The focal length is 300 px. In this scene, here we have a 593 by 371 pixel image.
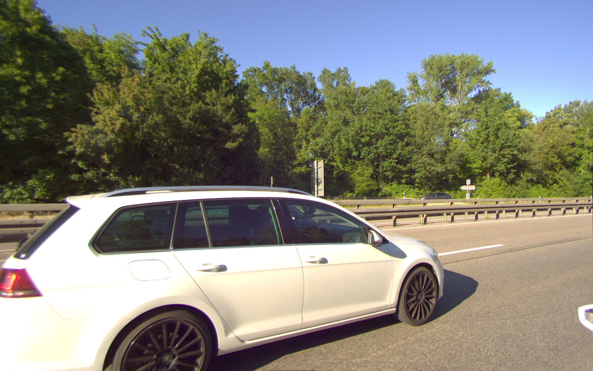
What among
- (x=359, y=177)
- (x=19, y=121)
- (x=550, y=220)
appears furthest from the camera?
(x=359, y=177)

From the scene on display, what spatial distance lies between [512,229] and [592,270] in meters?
5.63

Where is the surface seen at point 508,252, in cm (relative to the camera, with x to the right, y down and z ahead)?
(478, 143, 695)

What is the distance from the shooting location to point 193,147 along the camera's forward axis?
22998 mm

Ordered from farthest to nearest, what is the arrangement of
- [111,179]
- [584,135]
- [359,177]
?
[584,135], [359,177], [111,179]

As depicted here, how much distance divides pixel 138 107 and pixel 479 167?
57187 millimetres

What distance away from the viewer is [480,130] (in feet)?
176

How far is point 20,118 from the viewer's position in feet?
57.4

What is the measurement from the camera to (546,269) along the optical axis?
5668 millimetres

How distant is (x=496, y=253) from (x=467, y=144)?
60.4 m

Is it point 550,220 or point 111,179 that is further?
point 111,179

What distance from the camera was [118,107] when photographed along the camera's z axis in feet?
58.0

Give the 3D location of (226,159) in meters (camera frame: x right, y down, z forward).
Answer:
(-6.26, -2.34, 26.30)

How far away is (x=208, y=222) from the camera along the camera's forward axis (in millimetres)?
2388

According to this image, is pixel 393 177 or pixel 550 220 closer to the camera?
pixel 550 220

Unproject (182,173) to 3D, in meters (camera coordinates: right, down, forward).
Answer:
(-8.87, -1.02, 23.21)

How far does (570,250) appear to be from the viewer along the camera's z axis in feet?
24.0

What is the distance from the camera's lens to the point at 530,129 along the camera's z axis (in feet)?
197

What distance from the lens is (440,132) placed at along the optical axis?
47230mm

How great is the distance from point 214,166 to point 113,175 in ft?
22.8

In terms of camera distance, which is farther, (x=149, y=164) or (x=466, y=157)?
(x=466, y=157)

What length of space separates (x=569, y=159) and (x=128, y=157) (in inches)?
3596

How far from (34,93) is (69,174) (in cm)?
508
